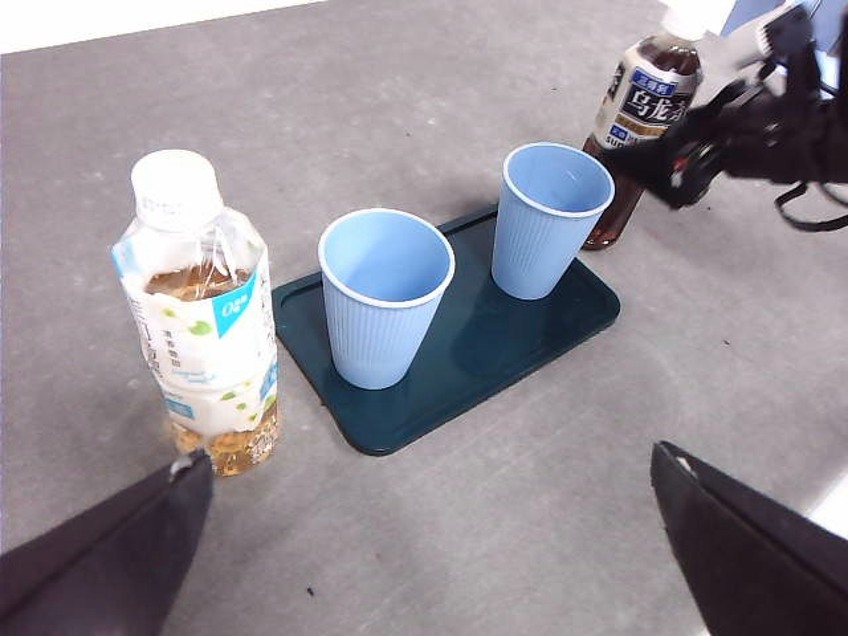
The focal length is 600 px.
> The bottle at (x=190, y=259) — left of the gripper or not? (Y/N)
Y.
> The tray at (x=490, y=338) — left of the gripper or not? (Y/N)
N.
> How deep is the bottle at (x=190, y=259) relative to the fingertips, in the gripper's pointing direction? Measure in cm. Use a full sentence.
Only counting the approach direction, the bottle at (x=190, y=259) is forward of the fingertip plane by 14.0 cm.
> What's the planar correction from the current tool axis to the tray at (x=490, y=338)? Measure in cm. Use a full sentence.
In the gripper's own frame, pointing the fingers straight at the tray at (x=490, y=338) calls for a shift of 4.4 cm right and 11.1 cm down.
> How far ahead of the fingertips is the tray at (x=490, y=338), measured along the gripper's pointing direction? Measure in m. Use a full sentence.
Only counting the approach direction, the tray at (x=490, y=338) is forward of the fingertip plane by 0.336 m.
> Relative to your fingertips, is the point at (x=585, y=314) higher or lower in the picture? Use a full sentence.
In the picture, the point at (x=585, y=314) appears higher than the fingertips.
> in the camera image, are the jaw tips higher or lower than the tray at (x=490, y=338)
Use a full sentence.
In the camera image, the jaw tips appear lower than the tray at (x=490, y=338).
